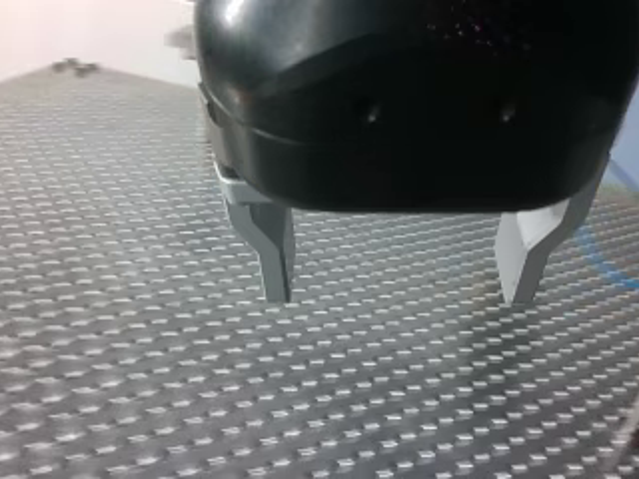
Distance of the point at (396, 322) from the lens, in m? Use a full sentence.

Along the camera's viewing axis, the point at (396, 322) is 0.414 meters out.

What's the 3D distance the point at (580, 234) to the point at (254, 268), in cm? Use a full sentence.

The distance of the point at (580, 234) from the point at (254, 268) is about 33.7 centimeters.

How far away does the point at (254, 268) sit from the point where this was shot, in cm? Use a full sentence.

The point at (254, 268) sits 44.9 centimeters from the camera.

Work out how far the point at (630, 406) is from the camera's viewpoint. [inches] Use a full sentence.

The camera sees the point at (630, 406) at a depth of 14.5 inches.

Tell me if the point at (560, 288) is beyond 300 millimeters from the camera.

yes

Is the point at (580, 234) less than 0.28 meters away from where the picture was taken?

no

